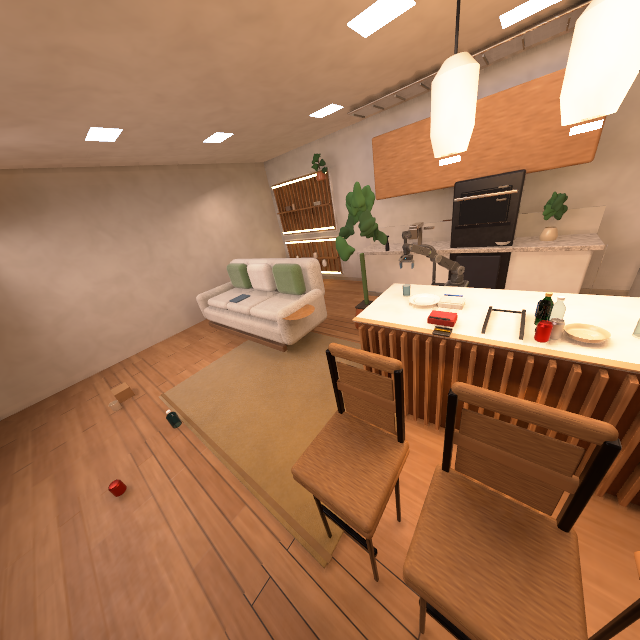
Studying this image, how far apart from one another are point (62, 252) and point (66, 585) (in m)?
4.048

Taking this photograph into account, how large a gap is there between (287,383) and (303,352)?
630 mm

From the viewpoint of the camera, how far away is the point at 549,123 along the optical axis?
2509 mm

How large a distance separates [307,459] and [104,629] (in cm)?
156.2

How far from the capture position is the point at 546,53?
2681 millimetres

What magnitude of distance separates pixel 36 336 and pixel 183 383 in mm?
2375

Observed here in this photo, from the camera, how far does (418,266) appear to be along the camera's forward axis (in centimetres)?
395.8

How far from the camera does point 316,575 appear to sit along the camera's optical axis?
1.346 meters

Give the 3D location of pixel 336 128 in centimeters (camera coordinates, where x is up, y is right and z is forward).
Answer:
(351.7, 30.3, 427.8)

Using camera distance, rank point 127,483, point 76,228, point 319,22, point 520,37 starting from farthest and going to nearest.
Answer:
point 76,228 → point 520,37 → point 127,483 → point 319,22

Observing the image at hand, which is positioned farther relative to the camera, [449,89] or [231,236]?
[231,236]

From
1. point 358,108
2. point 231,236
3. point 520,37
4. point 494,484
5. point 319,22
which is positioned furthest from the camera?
point 231,236

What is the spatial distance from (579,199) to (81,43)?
5089 mm

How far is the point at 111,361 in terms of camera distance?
4.141 metres

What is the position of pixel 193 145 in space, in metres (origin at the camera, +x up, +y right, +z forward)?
(2.698, -1.956, 3.602)

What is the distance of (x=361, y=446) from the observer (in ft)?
3.847

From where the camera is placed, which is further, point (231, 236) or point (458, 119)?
point (231, 236)

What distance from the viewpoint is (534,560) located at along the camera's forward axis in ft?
2.418

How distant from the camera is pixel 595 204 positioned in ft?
9.730

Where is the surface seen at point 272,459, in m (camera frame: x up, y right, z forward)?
(-1.200, -0.409, 2.004)

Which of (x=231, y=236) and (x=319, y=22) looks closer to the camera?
(x=319, y=22)

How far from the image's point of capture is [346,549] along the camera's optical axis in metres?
1.421

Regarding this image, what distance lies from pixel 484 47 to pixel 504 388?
3537 mm
